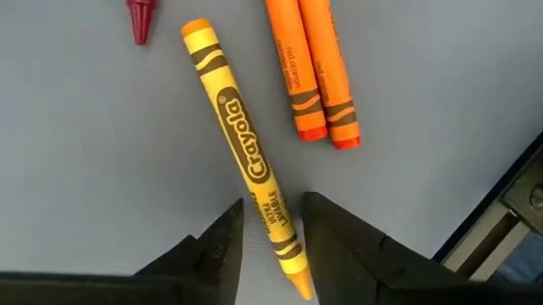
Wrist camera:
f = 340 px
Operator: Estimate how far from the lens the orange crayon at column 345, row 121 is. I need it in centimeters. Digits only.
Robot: 9.4
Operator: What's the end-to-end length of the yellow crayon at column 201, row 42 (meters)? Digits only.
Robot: 0.090
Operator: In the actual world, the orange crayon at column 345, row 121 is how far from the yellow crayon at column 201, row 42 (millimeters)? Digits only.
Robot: 45
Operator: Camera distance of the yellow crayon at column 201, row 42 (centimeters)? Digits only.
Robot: 8.6
